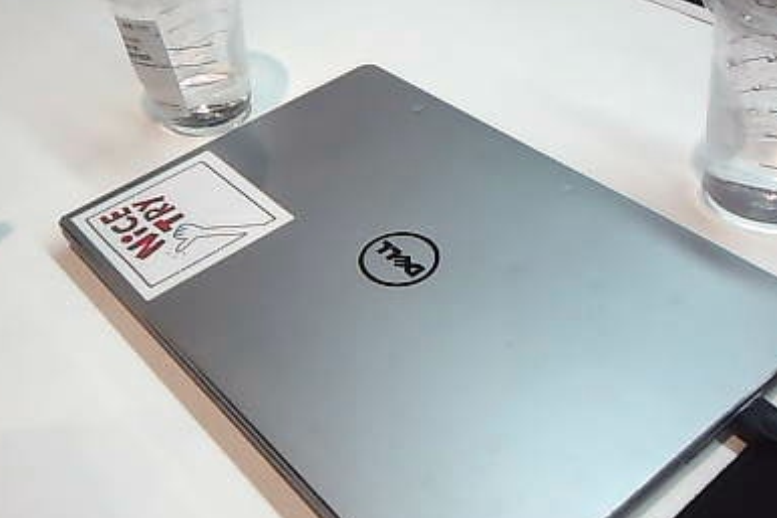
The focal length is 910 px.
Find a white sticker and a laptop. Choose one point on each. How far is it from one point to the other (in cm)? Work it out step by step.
White sticker: pixel (184, 220), depth ≈ 50.2 cm
Laptop: pixel (474, 347), depth ≈ 41.2 cm
Offset in the image plane ≈ 15.8 cm
Depth offset = 50.2 − 41.2 = 9.0 cm
Straight-line distance = √(offset in the image plane² + depth offset²) = √(15.8² + 9.0²) = 18.2 cm
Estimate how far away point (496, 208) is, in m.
0.48
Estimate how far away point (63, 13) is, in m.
0.75
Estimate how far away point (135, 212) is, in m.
0.51
